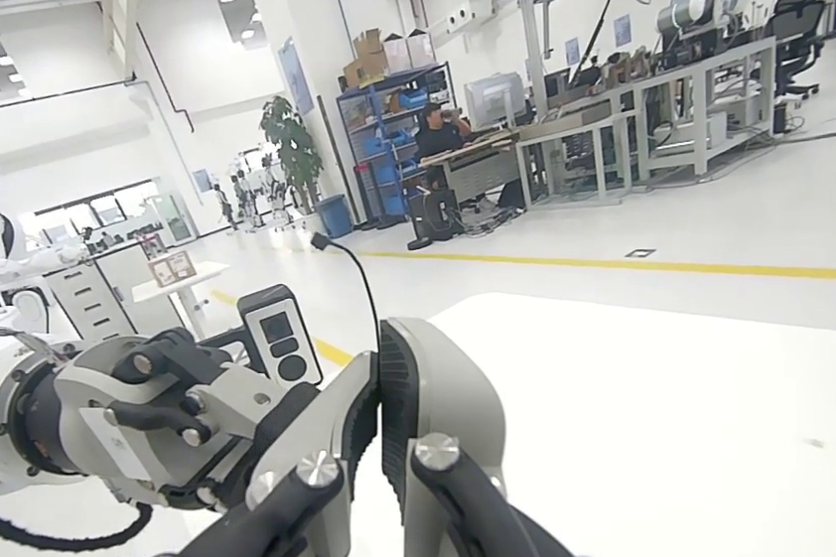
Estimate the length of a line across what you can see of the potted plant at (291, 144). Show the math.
Physical span ≈ 128.7 cm
Edge pixels: (271, 100), (318, 202)
Span in the image = √((318 − 271)² + (202 − 100)²) = 112 px
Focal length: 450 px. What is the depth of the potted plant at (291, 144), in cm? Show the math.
Depth = focal length × physical span ÷ span in the image = 450 × 128.7 ÷ 112 = 517.1 cm
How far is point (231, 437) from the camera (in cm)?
17.6
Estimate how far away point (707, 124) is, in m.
3.231
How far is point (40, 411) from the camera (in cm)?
21.0
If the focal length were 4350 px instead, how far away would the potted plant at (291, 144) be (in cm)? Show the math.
Depth = focal length × physical span ÷ span in the image = 4350 × 128.7 ÷ 112 = 4998.6 cm
